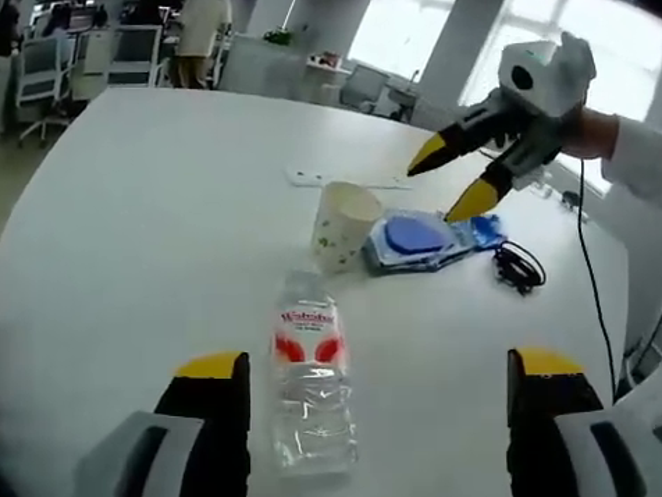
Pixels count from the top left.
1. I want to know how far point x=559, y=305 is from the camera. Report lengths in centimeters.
40.0 centimeters
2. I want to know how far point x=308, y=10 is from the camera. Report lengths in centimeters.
461.2 centimeters
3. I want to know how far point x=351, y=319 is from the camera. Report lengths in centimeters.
28.0 centimeters
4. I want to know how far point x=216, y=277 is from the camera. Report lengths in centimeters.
27.0 centimeters
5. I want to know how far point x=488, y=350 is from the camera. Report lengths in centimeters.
28.6 centimeters
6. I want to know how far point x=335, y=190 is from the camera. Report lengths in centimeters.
30.6 centimeters
